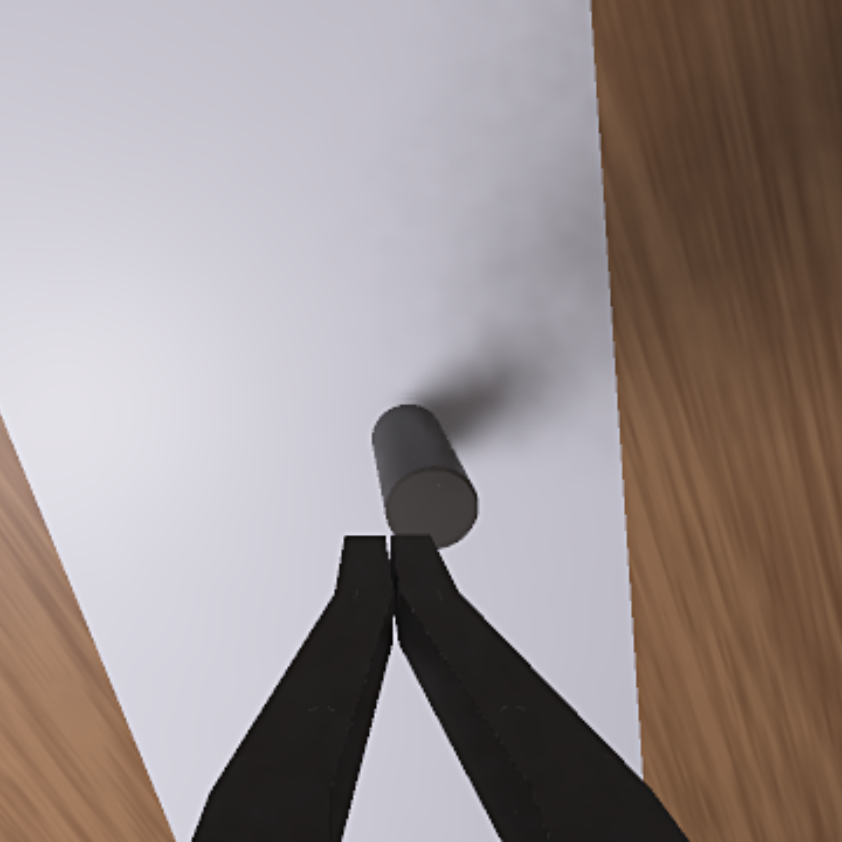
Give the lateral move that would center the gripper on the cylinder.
1.3 centimeters to the right.
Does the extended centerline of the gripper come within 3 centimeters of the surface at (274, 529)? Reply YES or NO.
NO.
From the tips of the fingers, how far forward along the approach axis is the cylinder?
4.0 centimeters.
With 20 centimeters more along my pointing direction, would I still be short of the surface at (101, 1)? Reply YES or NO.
NO.
